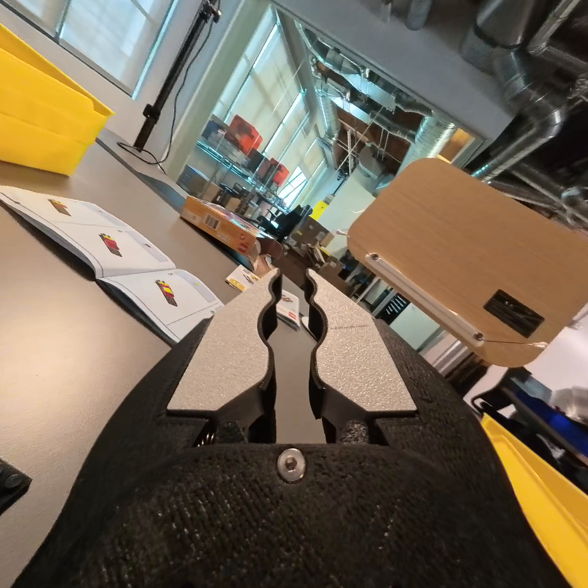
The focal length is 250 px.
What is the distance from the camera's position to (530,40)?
1806 mm

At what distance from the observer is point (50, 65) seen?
0.307m

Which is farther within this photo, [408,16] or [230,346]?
[408,16]

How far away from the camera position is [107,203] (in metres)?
0.332

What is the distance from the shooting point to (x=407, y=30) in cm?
229.0

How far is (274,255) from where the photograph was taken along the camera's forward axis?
597 mm

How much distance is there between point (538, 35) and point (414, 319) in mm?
3458

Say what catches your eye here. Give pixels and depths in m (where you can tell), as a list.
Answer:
- desk [63, 334]: 0.156 m
- windows [273, 105]

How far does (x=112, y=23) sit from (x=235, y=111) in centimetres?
191.8

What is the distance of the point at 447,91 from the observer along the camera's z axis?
2283 millimetres

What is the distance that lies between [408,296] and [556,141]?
3758 millimetres

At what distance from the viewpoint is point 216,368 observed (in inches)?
2.98

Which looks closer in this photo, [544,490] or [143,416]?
[143,416]

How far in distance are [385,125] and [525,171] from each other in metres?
2.127

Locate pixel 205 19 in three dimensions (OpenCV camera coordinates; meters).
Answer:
(-0.236, -0.733, 0.658)

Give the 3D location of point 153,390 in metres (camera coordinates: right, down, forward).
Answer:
(-0.039, 0.027, 0.069)

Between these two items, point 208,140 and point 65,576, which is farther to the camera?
point 208,140

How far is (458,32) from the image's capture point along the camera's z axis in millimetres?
2187
